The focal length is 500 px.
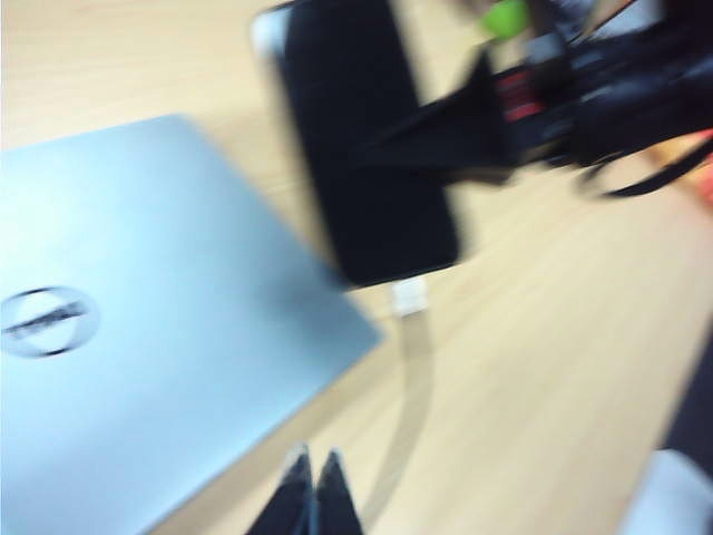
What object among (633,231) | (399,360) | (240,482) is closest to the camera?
(240,482)

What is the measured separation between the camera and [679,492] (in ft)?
1.288

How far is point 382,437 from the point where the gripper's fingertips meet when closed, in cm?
23.6

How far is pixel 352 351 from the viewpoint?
0.325 m

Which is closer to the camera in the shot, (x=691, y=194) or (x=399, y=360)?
(x=399, y=360)

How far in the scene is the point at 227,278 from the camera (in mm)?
317

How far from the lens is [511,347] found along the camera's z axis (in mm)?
411

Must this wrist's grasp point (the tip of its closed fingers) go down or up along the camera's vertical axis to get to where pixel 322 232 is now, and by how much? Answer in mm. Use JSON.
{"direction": "up", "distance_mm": 58}

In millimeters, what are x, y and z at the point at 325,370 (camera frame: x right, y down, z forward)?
(-25, 62, 309)

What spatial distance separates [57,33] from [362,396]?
1.237ft

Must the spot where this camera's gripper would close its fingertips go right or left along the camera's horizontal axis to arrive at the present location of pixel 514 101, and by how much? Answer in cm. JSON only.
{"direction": "right", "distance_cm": 7.7}

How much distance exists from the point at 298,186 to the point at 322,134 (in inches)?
6.37

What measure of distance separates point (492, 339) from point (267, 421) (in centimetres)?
20.5

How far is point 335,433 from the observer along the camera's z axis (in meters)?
0.309

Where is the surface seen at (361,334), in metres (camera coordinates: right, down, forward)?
(-0.003, 0.044, 0.334)

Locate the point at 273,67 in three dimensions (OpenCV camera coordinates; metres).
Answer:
(-0.047, -0.103, 0.259)

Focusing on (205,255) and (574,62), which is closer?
(574,62)

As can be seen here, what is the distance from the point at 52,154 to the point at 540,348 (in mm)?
383

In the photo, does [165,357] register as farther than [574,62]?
Yes

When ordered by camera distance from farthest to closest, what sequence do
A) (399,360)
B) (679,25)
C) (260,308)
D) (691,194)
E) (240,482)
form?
1. (691,194)
2. (399,360)
3. (260,308)
4. (240,482)
5. (679,25)

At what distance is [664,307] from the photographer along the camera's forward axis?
0.535m

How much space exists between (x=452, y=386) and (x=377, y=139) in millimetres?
191

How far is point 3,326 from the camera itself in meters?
0.250

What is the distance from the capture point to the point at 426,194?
26.3 centimetres

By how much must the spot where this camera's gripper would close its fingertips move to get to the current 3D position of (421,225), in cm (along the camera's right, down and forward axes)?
(3.8, -6.0, 17.0)

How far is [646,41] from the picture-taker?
0.223 meters

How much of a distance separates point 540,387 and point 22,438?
0.338m
